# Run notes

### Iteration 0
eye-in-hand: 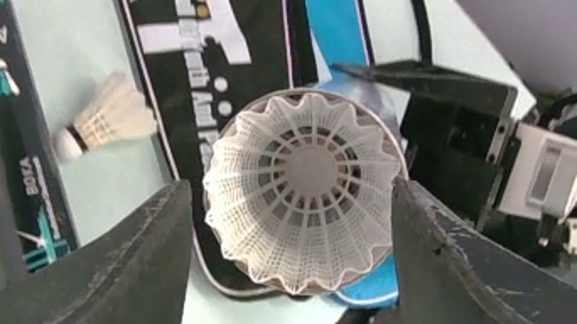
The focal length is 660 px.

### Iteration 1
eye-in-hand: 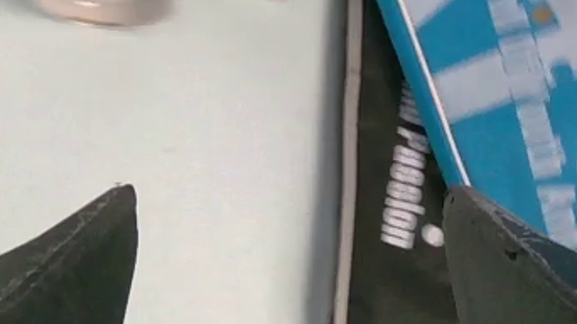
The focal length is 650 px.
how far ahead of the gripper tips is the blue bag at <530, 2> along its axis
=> Approximately 20.3 cm
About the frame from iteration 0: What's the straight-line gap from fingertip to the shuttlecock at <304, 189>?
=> Approximately 5.3 cm
